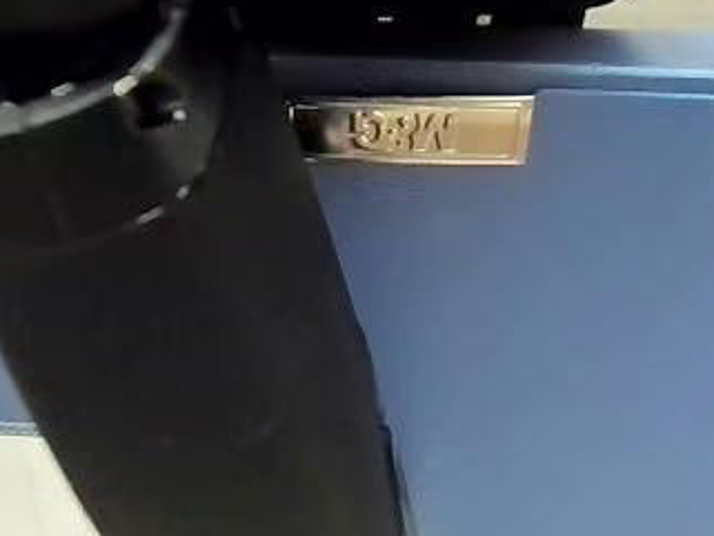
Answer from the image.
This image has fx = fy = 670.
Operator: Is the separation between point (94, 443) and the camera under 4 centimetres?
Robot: No
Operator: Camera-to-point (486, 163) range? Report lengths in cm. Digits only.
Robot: 8.5
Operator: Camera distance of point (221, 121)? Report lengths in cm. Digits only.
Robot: 5.9
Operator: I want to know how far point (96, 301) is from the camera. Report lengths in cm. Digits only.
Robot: 6.2
